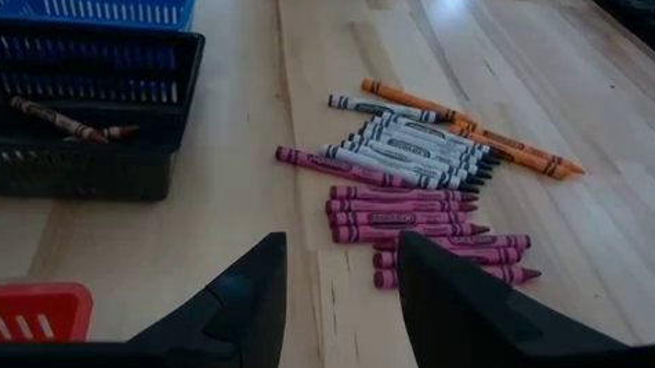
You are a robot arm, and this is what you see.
Horizontal centring requires the black basket seen at [111, 75] to move toward the right.
In image terms, the vertical direction the crayon seen at [292, 157] must move to reach the black basket seen at [111, 75] is up.
compared to the crayon seen at [292, 157], the black basket seen at [111, 75] is more to the left in this shot.
